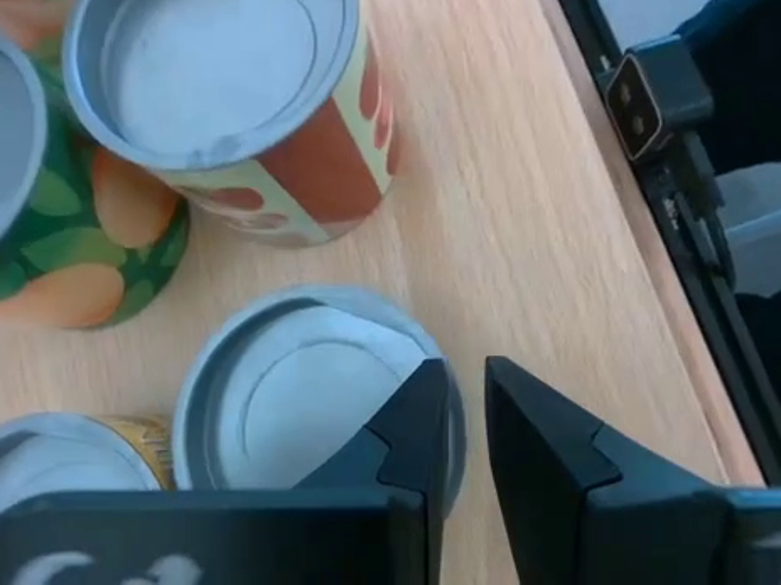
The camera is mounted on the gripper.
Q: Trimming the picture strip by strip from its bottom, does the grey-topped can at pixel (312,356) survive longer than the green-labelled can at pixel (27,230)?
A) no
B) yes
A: A
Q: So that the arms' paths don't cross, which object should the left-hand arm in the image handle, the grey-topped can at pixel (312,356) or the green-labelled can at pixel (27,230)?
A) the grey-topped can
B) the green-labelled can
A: B
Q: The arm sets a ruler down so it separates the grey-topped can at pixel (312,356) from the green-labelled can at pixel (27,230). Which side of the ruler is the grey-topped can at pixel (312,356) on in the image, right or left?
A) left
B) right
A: B
